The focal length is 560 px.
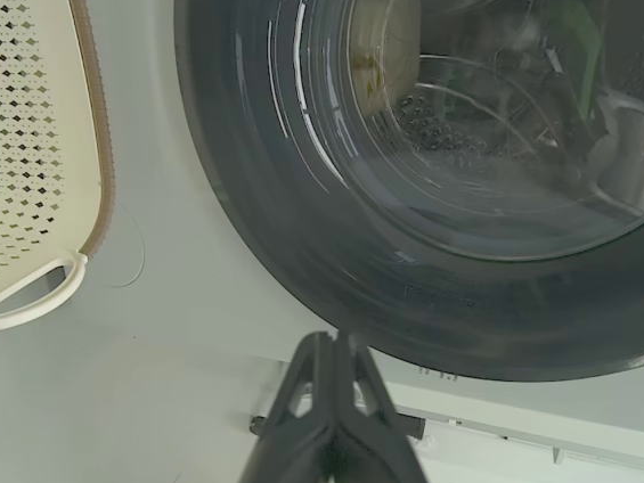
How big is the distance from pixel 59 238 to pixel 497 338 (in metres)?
0.38

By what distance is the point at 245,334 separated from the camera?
52.1 cm

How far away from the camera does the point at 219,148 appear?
437mm

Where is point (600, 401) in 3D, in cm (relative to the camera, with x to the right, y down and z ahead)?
(23.4, 13.5, 45.9)

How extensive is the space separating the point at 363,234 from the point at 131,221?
0.683ft

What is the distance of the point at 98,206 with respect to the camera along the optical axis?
480 millimetres

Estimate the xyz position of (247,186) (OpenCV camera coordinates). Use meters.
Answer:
(-0.060, -0.044, 0.450)

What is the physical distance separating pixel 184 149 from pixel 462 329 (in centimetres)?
27.4

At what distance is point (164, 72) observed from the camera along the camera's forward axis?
1.504ft

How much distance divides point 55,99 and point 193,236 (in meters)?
0.15

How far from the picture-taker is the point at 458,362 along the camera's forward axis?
0.44 metres

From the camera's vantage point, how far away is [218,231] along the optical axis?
1.625ft

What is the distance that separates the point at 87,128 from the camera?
1.504 feet

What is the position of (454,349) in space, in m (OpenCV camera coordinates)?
(0.106, 0.088, 0.446)

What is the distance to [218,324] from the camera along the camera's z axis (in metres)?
0.52

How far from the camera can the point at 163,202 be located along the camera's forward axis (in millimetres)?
493
